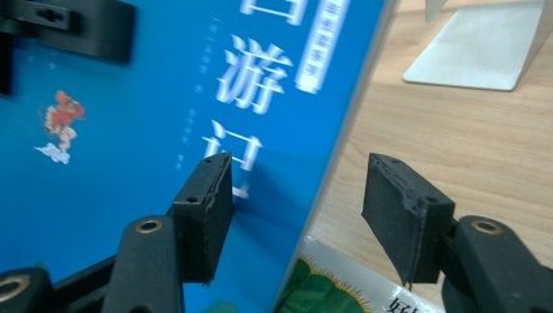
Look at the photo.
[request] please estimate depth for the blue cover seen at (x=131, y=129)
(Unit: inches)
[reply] ~5.0 inches
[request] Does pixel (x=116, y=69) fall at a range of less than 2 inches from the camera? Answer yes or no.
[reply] no
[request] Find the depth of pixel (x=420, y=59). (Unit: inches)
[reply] ~10.5 inches
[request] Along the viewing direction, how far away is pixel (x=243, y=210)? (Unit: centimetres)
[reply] ~11.6 centimetres
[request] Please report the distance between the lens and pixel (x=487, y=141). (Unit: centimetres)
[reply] ~18.0 centimetres
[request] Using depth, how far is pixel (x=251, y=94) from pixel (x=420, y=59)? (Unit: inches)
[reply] ~8.9 inches
